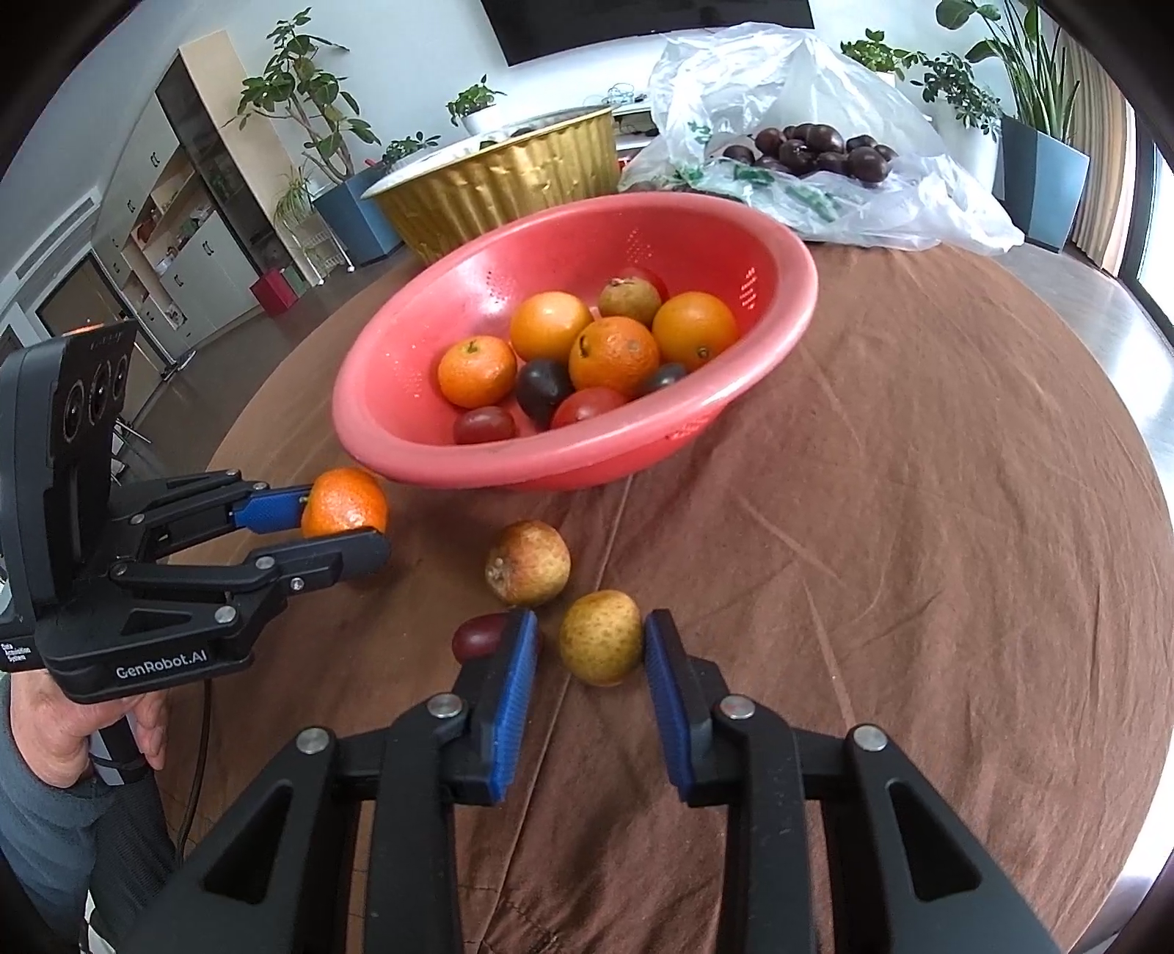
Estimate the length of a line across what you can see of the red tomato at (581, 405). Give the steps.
Actual size ~ 2.4 cm
Endpoints: (554, 415), (618, 393)
Size in the image = sqrt((618 - 554)**2 + (415 - 393)**2) = 68 px
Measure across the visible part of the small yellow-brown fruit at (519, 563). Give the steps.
Actual size ~ 2.6 cm
Endpoints: (486, 563), (570, 563)
Size in the image = 570 - 486 = 84 px
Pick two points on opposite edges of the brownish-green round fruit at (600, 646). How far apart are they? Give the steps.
Actual size ~ 2.6 cm
Endpoints: (600, 591), (600, 686)
Size in the image = 686 - 591 = 95 px
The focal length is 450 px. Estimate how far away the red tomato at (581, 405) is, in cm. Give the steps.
Distance from the camera = focal length * actual size / size in the image = 450 * 2.4 / 68 = 15.9 cm
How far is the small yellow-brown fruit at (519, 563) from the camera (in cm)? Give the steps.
Distance from the camera = focal length * actual size / size in the image = 450 * 2.6 / 84 = 13.9 cm
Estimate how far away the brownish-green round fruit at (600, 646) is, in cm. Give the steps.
Distance from the camera = focal length * actual size / size in the image = 450 * 2.6 / 95 = 12.3 cm
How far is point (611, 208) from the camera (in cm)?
20.1
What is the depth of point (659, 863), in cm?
9.2
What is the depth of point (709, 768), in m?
0.07
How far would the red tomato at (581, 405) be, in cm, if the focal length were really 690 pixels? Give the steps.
Distance from the camera = focal length * actual size / size in the image = 690 * 2.4 / 68 = 24.4 cm
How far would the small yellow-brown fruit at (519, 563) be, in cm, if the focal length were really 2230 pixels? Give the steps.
Distance from the camera = focal length * actual size / size in the image = 2230 * 2.6 / 84 = 69.0 cm
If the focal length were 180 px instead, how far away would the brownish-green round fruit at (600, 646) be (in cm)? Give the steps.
Distance from the camera = focal length * actual size / size in the image = 180 * 2.6 / 95 = 4.9 cm
